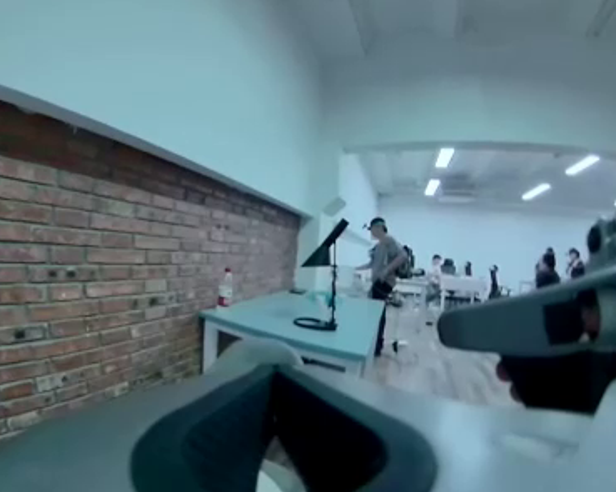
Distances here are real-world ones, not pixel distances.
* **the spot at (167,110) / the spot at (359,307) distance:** 1.53 m
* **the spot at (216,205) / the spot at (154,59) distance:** 0.74 m
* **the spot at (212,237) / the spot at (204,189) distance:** 0.25 m
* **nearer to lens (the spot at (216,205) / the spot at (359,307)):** the spot at (216,205)
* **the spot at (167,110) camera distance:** 0.73 m
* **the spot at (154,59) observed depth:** 0.63 m
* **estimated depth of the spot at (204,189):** 1.13 m
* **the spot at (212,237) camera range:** 1.22 m
